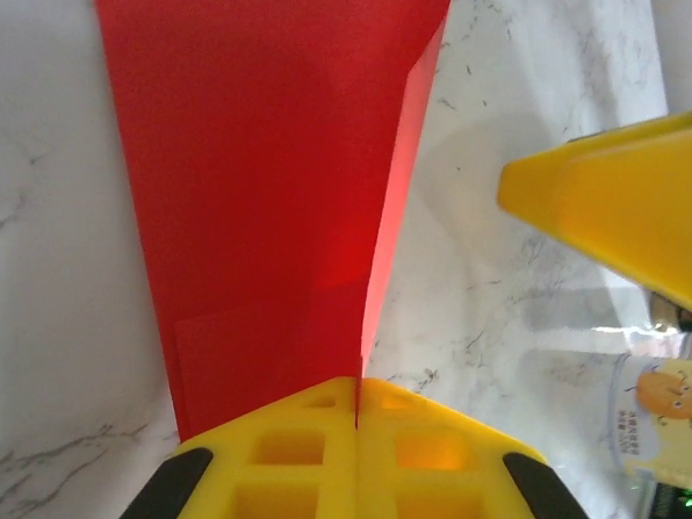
How far back from the lens is the spot at (668, 482)? Answer in cm. Tell me briefly. Answer: Close to 25.6 centimetres.
In this picture, how far from the camera is the spot at (2, 221)? Answer in cm. Tell me briefly. Answer: Depth: 7.2 centimetres.
Work out how far the spot at (361, 156) is from the camera's viewpoint. Answer in cm. Tell me briefly. Answer: Close to 12.7 centimetres.
Estimate depth: the spot at (506, 289). Answer in cm. Tell me briefly. Answer: 18.5 centimetres or so.
Quick one: depth of the spot at (273, 177)? Answer in cm. Answer in a sentence. Answer: I'd say 10.7 centimetres.
